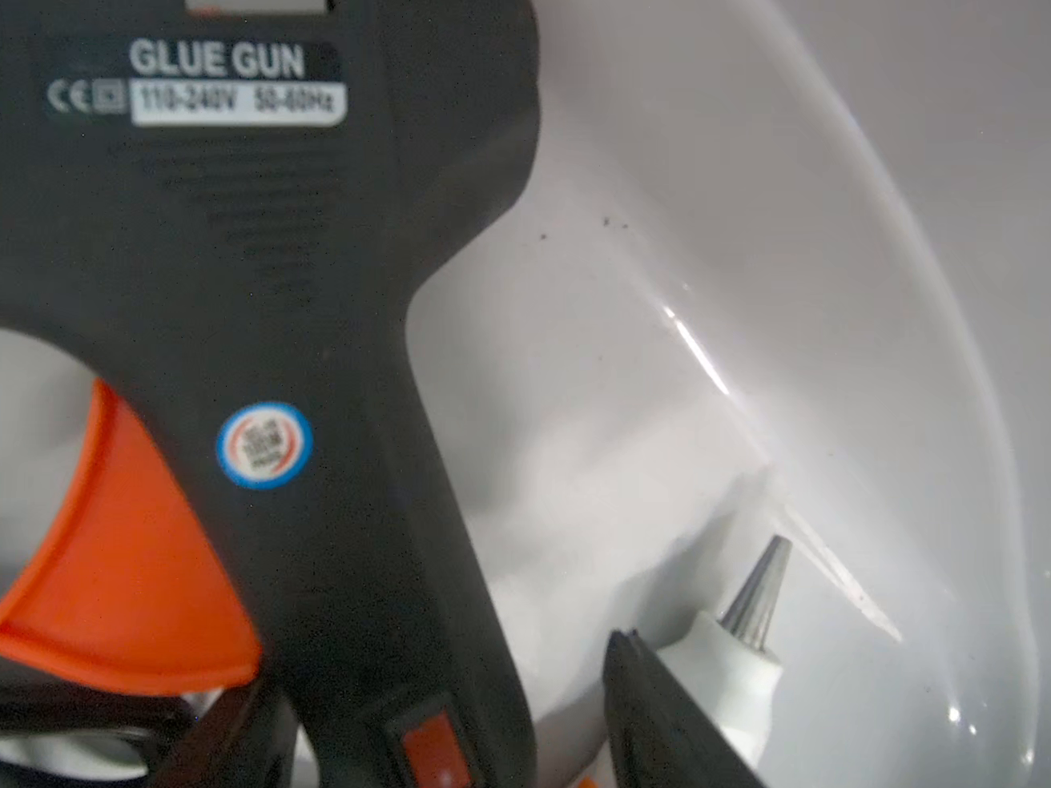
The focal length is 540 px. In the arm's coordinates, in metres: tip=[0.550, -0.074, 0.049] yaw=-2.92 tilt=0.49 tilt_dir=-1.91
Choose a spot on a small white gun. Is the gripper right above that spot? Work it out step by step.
Small white gun: at (735, 665)
Where the gripper would land: (453, 664)
Offset right in the picture ≈ 0.067 m
Offset up in the picture ≈ -0.014 m
Picture right, in the arm's axes = (cos(yaw), sin(yaw)) = (cos(-2.92), sin(-2.92)) = (-0.976, -0.220)
Picture up, in the arm's axes = (-sin(yaw), cos(yaw)) = (0.220, -0.976)
Move = offset right × picture right + offset up × picture up = 0.067 × (-0.976, -0.220) + (-0.014) × (0.220, -0.976) = (-0.068, -0.001) m
Goal = tip + move = (0.550, -0.074) + (-0.068, -0.001) = (0.482, -0.075) m
Distance to move = √((-0.068)² + (-0.001)²) = 0.068 m
Lined up (within 0.02 m)? 0.068 ≥ 0.02, so no
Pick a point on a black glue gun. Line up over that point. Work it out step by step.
Black glue gun: at (228, 216)
Where the gripper would land: (453, 664)
Offset right in the picture ≈ -0.034 m
Offset up in the picture ≈ 0.068 m
Picture right, in the arm's axes = (cos(yaw), sin(yaw)) = (cos(-2.92), sin(-2.92)) = (-0.976, -0.220)
Picture up, in the arm's axes = (-sin(yaw), cos(yaw)) = (0.220, -0.976)
Move = offset right × picture right + offset up × picture up = -0.034 × (-0.976, -0.220) + 0.068 × (0.220, -0.976) = (0.048, -0.059) m
Goal = tip + move = (0.550, -0.074) + (0.048, -0.059) = (0.598, -0.133) m
Distance to move = √(0.048² + (-0.059)²) = 0.076 m
Lined up before the move (within 0.02 m)? 0.076 ≥ 0.02, so no
